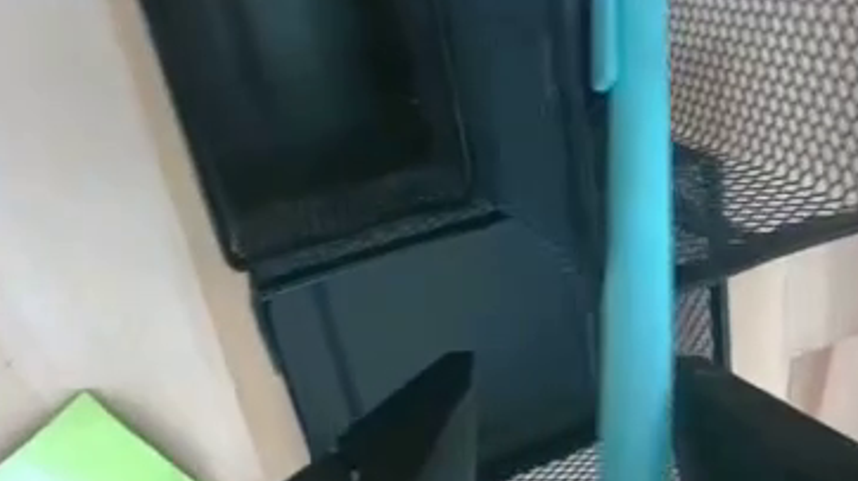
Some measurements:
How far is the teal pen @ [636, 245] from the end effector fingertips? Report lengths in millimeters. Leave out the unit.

22

